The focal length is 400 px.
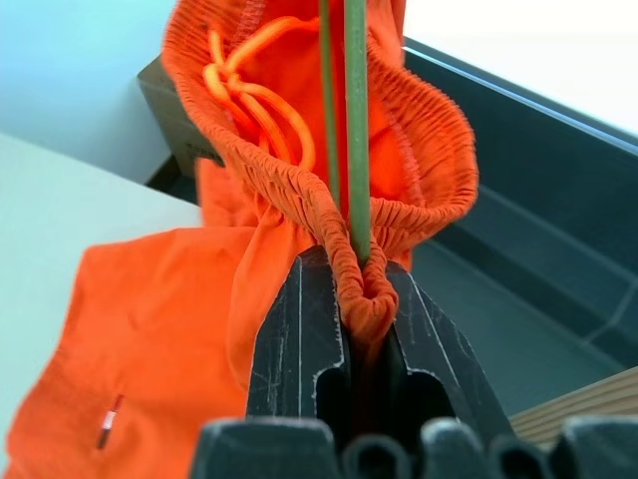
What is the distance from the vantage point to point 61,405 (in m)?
0.26

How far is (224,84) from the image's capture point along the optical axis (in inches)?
5.49

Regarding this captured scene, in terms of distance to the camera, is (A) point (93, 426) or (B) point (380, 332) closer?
(B) point (380, 332)

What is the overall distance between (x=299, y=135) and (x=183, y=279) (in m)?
0.20

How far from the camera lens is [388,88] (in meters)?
0.13

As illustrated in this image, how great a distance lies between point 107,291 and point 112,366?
77mm

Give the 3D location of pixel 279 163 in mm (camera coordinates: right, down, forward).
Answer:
(-8, -18, 95)

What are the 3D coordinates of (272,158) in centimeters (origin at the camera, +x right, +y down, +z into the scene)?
(-1.0, -2.0, 9.8)

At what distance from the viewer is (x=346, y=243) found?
73 millimetres

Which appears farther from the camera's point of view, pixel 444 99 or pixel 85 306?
pixel 85 306

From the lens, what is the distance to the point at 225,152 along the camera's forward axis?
0.11 metres

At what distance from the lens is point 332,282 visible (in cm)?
7.0

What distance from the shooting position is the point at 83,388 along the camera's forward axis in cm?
25.7

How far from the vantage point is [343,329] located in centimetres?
6.3

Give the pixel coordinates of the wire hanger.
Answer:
(355,119)

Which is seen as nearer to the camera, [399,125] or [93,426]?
[399,125]

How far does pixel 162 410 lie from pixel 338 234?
224 millimetres

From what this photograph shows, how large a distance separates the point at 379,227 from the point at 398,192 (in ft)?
0.17
